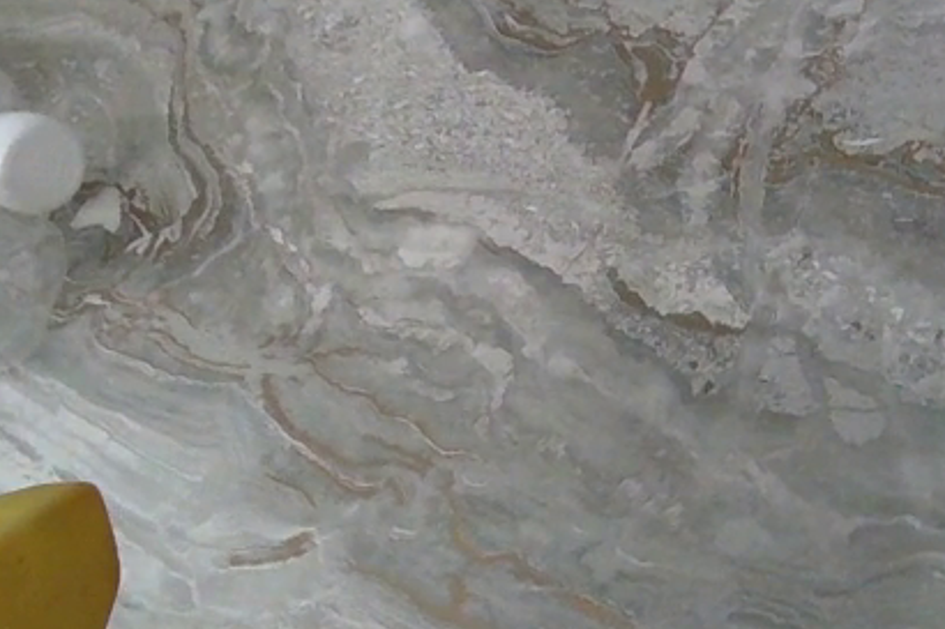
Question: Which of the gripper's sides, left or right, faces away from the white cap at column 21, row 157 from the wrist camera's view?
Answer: Right.

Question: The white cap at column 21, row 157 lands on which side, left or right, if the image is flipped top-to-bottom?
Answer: Left.

